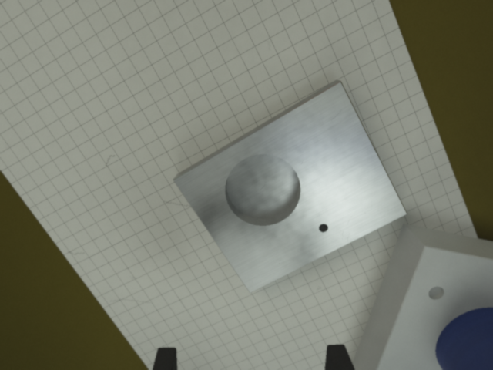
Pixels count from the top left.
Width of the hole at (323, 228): 0.5cm
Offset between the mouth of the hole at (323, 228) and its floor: 0.8cm
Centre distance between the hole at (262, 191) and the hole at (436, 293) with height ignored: 9.8cm
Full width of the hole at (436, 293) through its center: 0.8cm
